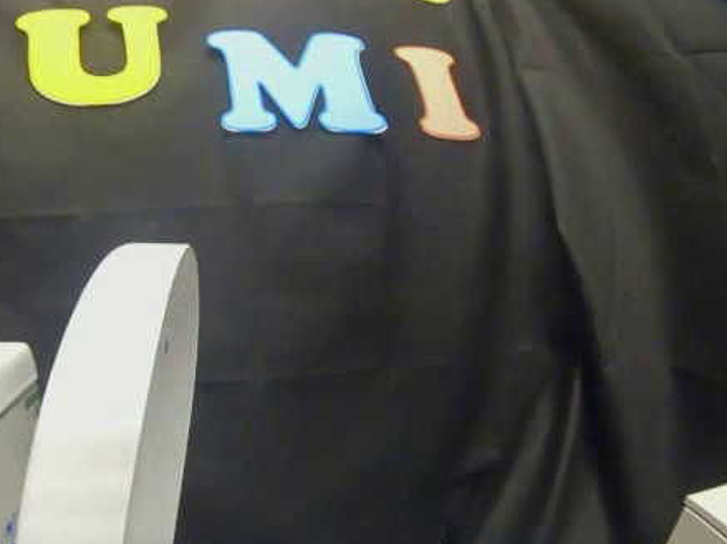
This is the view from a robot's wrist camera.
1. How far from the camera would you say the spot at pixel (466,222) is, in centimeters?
roughly 123.9 cm
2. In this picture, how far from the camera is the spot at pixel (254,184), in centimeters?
roughly 107.2 cm
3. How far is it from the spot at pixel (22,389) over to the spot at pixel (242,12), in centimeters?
roughly 113.1 cm
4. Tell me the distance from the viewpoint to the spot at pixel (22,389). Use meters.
roughly 0.361 m
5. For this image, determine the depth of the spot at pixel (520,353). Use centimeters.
roughly 122.8 cm
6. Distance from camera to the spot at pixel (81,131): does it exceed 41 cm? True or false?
true
